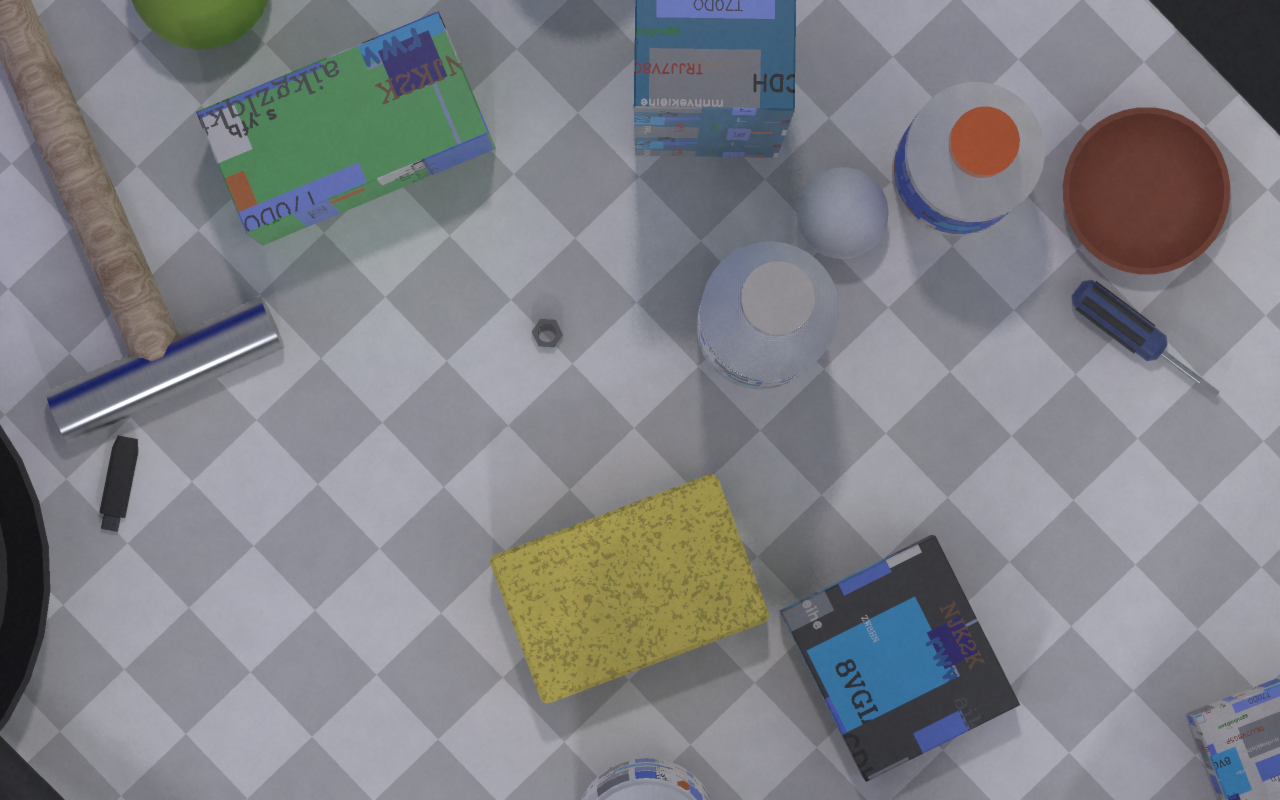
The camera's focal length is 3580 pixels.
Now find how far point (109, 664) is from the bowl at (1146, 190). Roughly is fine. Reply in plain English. Around 0.5 m, point to point.
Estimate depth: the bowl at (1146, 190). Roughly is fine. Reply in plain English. The bowl at (1146, 190) sits about 1.7 m away.
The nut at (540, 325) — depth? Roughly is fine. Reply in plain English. About 1.7 m from the camera.
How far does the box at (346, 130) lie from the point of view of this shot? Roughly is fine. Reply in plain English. Somewhere near 1.6 m.
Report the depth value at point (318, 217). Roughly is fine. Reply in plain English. That's 1.7 m.
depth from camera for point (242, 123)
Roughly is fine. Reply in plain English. Its depth is about 1.6 m.
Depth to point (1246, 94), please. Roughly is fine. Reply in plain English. Roughly 2.6 m.
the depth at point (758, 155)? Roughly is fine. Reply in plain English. Looks like 1.7 m.
